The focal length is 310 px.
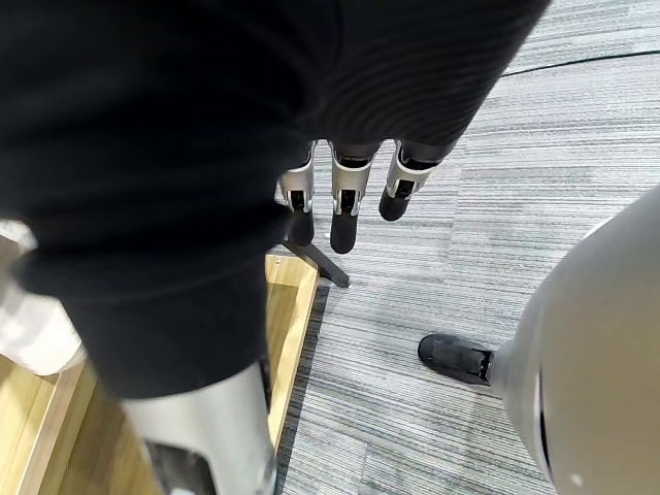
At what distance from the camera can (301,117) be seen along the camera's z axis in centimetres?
6.2

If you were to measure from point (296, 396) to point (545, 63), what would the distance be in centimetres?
81.6

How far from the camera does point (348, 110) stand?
71 millimetres

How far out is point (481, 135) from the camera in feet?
2.013

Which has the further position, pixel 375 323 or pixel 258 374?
pixel 375 323

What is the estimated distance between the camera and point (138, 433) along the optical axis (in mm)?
57

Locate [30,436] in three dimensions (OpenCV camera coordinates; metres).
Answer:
(-0.213, 0.128, 0.224)

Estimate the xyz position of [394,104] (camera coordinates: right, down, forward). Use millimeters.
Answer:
(17, -36, 70)

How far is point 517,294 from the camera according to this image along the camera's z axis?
19.84 inches

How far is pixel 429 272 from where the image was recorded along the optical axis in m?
0.573

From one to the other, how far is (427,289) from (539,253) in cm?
18.7

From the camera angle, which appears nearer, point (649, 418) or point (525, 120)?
point (649, 418)

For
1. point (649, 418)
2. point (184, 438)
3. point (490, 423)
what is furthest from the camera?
point (490, 423)

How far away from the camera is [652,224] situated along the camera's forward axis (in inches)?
4.17

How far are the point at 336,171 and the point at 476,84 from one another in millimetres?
70

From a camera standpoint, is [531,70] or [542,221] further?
[531,70]

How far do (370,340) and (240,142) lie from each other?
0.566m

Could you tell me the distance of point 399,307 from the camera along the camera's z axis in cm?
57.7

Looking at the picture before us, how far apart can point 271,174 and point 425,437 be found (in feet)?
1.827

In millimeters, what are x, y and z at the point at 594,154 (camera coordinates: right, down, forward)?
(463, -182, 519)

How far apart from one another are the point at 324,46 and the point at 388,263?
22.72 inches

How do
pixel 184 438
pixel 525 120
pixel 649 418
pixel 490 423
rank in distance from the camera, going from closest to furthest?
pixel 184 438
pixel 649 418
pixel 490 423
pixel 525 120

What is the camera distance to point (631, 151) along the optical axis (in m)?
0.497
